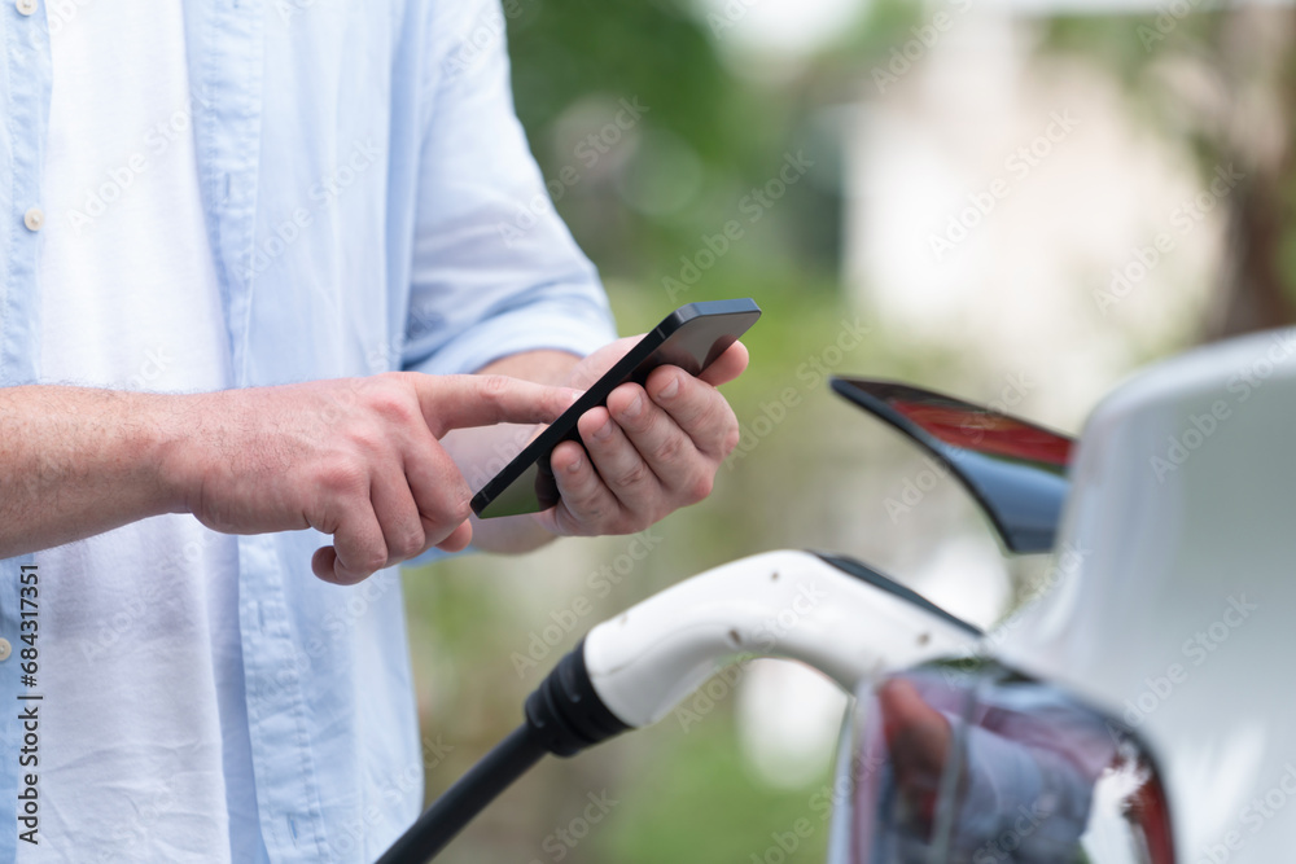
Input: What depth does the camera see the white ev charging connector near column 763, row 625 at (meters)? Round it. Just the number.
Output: 0.74
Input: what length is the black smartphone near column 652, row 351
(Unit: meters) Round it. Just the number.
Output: 0.17
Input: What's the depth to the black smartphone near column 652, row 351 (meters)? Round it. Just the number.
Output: 0.82
